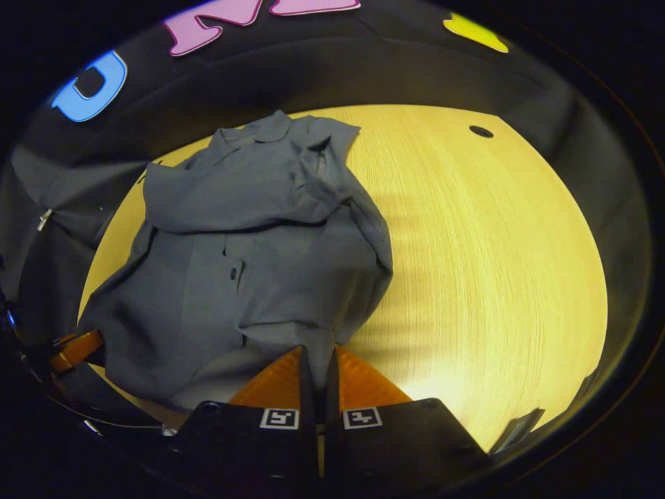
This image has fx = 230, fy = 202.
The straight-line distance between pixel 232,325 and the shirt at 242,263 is 8 centimeters.
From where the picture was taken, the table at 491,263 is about 21 centimeters away.
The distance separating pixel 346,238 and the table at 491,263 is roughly 17 centimeters.
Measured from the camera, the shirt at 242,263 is 24 centimeters away.
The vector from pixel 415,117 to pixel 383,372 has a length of 54 centimeters.
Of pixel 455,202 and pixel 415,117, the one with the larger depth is pixel 415,117.
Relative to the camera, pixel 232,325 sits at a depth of 20 centimeters.
